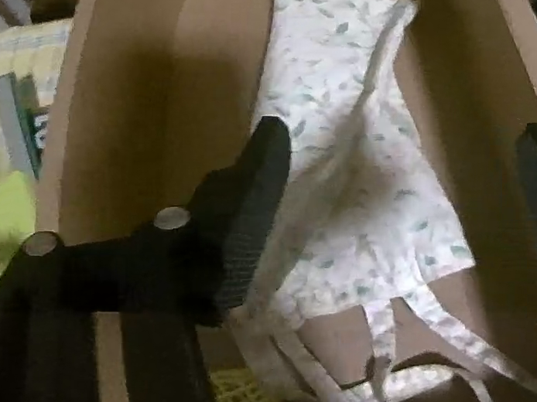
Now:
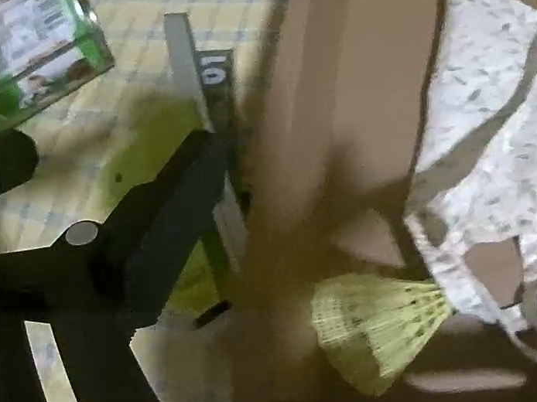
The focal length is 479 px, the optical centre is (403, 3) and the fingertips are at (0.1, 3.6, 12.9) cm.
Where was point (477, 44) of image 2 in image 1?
[303, 59]
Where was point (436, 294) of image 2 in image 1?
[252, 388]
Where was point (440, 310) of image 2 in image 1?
out of view
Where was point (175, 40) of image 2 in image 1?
[5, 104]
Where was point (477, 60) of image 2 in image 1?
[302, 81]
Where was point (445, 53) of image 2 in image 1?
[267, 76]
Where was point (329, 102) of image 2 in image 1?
[155, 152]
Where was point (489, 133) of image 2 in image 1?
[316, 178]
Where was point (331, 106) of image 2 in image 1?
[157, 157]
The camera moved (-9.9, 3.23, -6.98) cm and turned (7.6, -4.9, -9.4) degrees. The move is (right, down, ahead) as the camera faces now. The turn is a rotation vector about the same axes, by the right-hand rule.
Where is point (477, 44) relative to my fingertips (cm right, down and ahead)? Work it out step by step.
Same point in image 1: (303, 59)
Lens distortion: small
With the camera's turn undone = (303, 59) rotated by (-7.6, 4.9, 9.4) degrees = (330, 109)
Disparity in x = 330 − 477 = -147 px
Pixels from centre = 330 − 403 = -73 px
Depth = (focal length × move right − pixels from centre × move ahead) ÷ disparity = (479 × (-9.9) − (-73) × (-6.98)) ÷ (-147) = (-4742.1 − 509.54) ÷ (-147) = -5251.64 ÷ (-147) = 35.7 cm
Right of the camera = (x − centre x) × depth ÷ focal length = (477 − 403) × 35.7 ÷ 479 = 5.5 cm
Down from the camera = (y − centre y) × depth ÷ focal length = (44 − 3) × 35.7 ÷ 479 = 3.1 cm
Offset = (right, down, depth) − fingertips = (5.5, 3.1, 35.7) − (0.1, 3.6, 12.9) = (5.4, -0.5, 22.8) cm
Between the fingers? no
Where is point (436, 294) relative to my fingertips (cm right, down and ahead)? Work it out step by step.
Same point in image 1: (252, 388)
Lens distortion: too large to triangulate
Estimated depth ≈ 20.9 cm
Right of the camera ≈ 1.7 cm
Down from the camera ≈ 14.8 cm
Offset = (right, down, depth) − fingertips = (1.7, 14.8, 20.9) − (0.1, 3.6, 12.9) = (1.6, 11.2, 8.0) cm
Between the fingers? no
